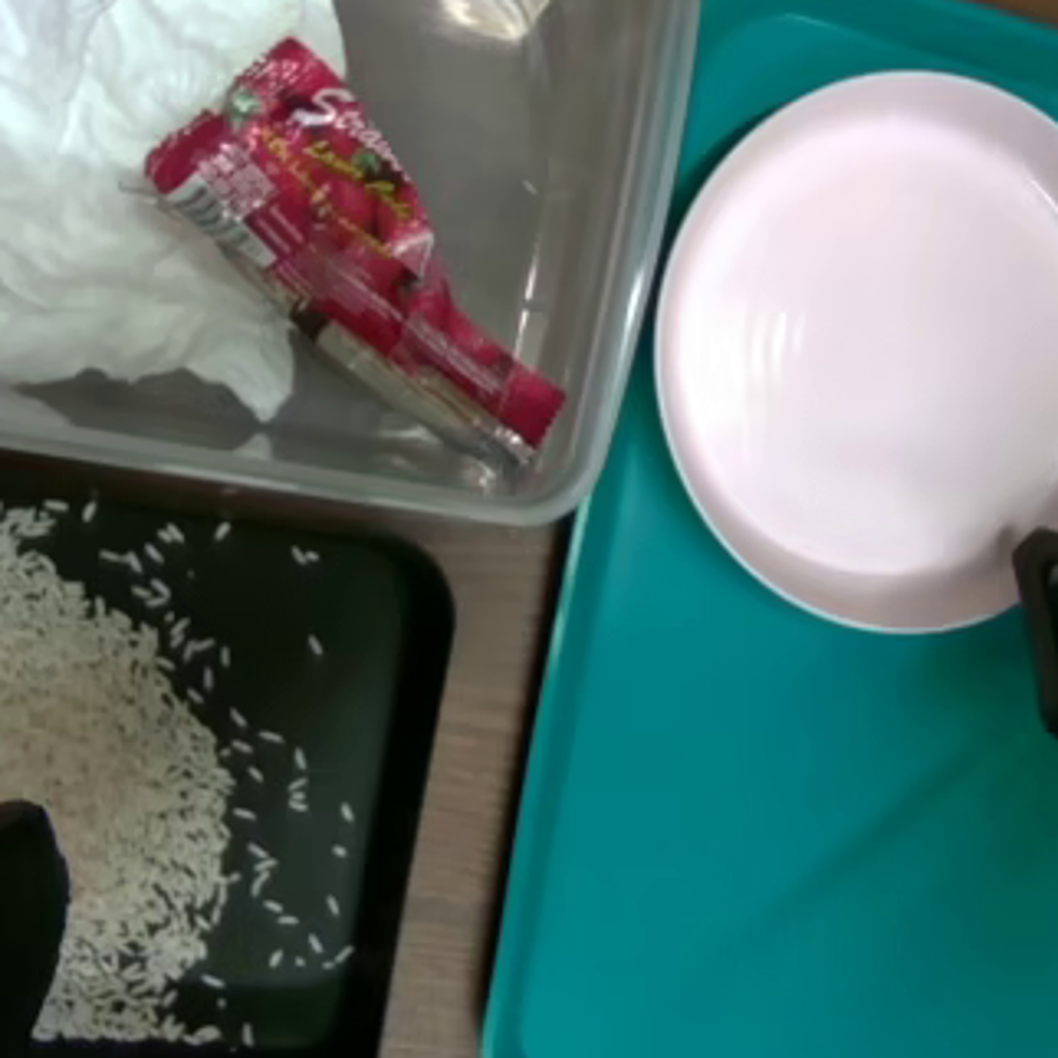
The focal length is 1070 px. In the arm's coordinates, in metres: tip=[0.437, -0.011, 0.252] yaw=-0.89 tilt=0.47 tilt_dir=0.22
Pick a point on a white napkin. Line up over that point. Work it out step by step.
White napkin: at (24, 24)
Where the gripper would land: (393, 563)
Offset right in the image ≈ -0.102 m
Offset up in the image ≈ 0.151 m
Image right, in the arm's axes = (cos(yaw), sin(yaw)) = (cos(-0.89), sin(-0.89)) = (0.629, -0.777)
Image up, in the arm's axes = (-sin(yaw), cos(yaw)) = (0.777, 0.629)
Move = offset right * image right + offset up * image up = -0.102 * (0.629, -0.777) + 0.151 * (0.777, 0.629) = (0.053, 0.174) m
Goal = tip + move = (0.437, -0.011) + (0.053, 0.174) = (0.490, 0.163) m
Distance to move = sqrt(0.053^2 + 0.174^2) = 0.182 m
Already lined up (within 0.02 m)? 0.182 >= 0.02, so no
